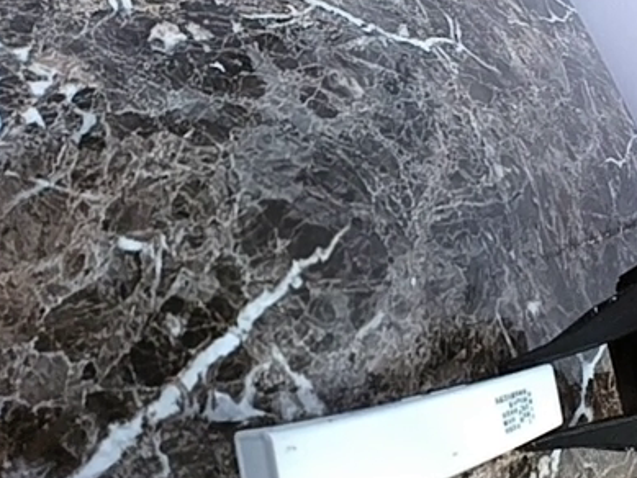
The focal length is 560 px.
Query: Estimate the camera's range to the surface at (128, 71).
Result: Roughly 6.9 inches.
Query: For my depth test, please say which of the surface at (352, 316) and the surface at (369, 2) is the farther object.
Result: The surface at (369, 2).
Query: For this image, determine the depth of the surface at (284, 157).
Result: Roughly 8.1 inches.
